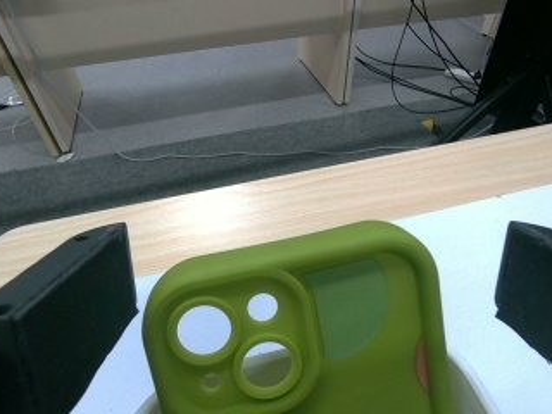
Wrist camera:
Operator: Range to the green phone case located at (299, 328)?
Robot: 94 millimetres
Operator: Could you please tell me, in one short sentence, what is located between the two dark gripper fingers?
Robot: A green phone case is between the two dark gripper fingers.
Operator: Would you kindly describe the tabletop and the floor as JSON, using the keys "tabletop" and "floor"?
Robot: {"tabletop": "light wood-look surface, partly covered by a pale white area", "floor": "grey, with a darker grey section"}
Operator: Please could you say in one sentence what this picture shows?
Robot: The picture shows a green phone case with camera cutouts between two dark gripper fingers at a light wood-look table, with a grey floor, furniture panels and loose cables in the background.
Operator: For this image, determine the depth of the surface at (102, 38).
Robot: 1315 millimetres
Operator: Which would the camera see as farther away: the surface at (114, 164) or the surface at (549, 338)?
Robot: the surface at (114, 164)
